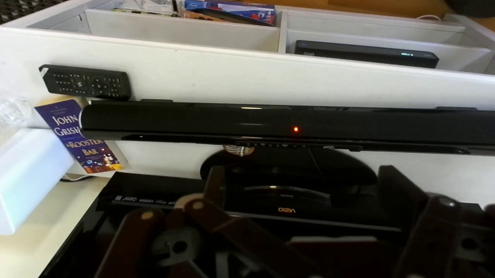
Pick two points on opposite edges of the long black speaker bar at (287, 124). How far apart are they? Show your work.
True size ≈ 7.5 cm
Edge pixels: (287, 147), (288, 105)
Size in the image = √((288 - 287)² + (147 - 105)²) = 42 px
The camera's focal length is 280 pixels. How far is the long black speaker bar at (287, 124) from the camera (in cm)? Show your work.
Depth = focal length · true size / size in the image = 280 · 7.5 / 42 = 50.0 cm
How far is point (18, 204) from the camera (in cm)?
55.7
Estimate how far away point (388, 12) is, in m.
0.976
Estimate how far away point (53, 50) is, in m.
0.529
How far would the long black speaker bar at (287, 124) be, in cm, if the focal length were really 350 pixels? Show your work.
Depth = focal length · true size / size in the image = 350 · 7.5 / 42 = 62.5 cm
